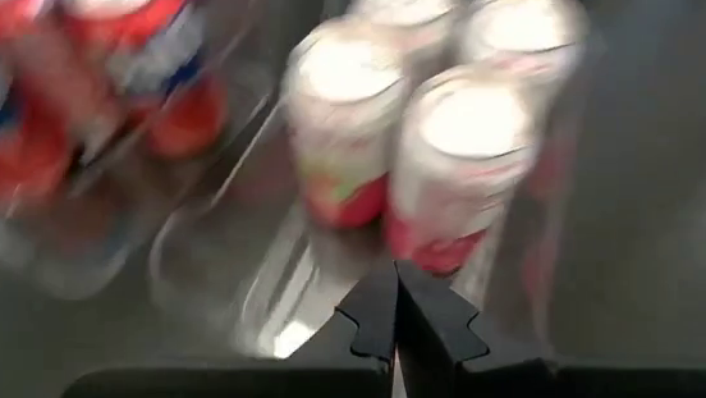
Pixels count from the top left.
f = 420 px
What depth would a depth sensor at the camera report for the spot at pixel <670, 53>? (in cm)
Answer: roughly 43.3 cm
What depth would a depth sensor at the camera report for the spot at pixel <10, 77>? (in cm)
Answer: roughly 24.8 cm
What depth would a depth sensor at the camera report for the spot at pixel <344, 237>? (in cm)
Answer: roughly 30.1 cm
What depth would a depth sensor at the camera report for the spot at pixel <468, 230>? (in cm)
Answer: roughly 22.3 cm
